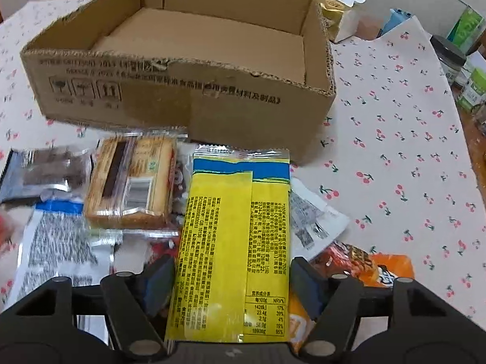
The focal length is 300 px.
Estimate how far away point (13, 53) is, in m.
0.303
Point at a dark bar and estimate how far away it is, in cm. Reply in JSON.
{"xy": [45, 171], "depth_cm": 19.5}
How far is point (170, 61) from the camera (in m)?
0.178
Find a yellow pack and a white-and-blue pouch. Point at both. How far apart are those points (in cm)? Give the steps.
Yellow pack: pixel (234, 239), depth ≈ 15.3 cm
White-and-blue pouch: pixel (57, 239), depth ≈ 17.4 cm
Offset in the image plane ≈ 12.0 cm
Depth offset = 17.4 − 15.3 = 2.1 cm
Straight-line distance = √(offset in the image plane² + depth offset²) = √(12.0² + 2.1²) = 12.2 cm
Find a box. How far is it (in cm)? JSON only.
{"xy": [180, 108], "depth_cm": 21.1}
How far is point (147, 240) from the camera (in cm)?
19.2
